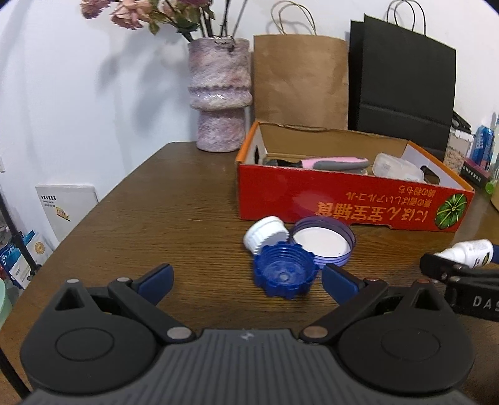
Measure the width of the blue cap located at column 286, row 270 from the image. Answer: I'd estimate 53 mm.
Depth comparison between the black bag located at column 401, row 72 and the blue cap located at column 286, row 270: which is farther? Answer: I'd go with the black bag.
